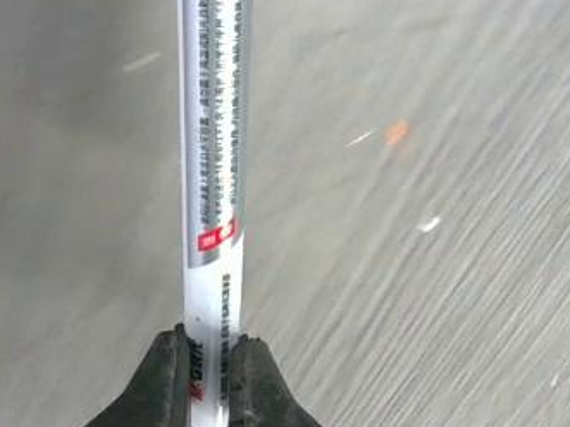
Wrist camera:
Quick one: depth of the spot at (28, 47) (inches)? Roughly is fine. 6in
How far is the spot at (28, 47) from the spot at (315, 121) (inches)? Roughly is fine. 3in
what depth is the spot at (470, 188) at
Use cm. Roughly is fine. 20cm
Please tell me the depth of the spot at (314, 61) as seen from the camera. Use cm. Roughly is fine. 17cm
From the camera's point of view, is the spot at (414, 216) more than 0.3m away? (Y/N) N
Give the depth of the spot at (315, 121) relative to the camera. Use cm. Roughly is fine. 18cm
